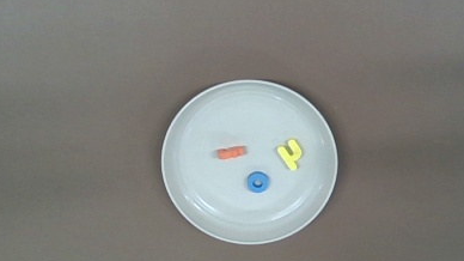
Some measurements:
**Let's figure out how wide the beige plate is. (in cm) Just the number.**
20.0

